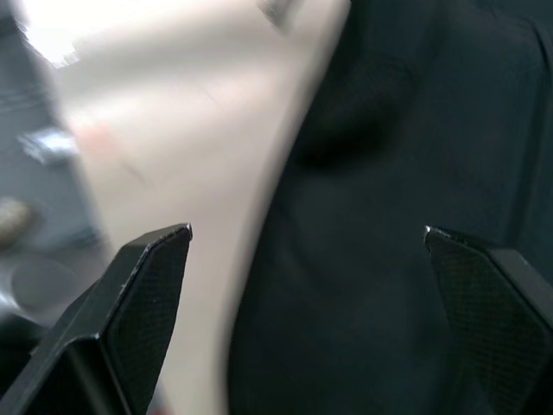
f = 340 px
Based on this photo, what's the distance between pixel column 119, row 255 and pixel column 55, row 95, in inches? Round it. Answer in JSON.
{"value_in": 9}
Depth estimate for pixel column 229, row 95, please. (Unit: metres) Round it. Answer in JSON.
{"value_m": 0.24}
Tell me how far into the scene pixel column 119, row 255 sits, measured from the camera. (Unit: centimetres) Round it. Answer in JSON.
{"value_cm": 7}
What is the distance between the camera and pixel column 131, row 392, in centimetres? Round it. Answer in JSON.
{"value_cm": 6}
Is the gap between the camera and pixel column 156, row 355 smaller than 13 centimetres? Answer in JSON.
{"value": true}
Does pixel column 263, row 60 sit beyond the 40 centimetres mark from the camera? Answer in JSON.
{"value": false}
